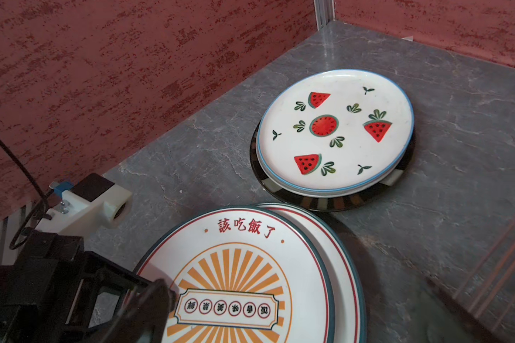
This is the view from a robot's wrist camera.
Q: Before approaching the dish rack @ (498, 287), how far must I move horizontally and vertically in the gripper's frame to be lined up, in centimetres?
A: 18.7 centimetres right, 10.9 centimetres down
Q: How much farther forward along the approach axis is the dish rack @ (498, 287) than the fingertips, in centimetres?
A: approx. 8.7 centimetres
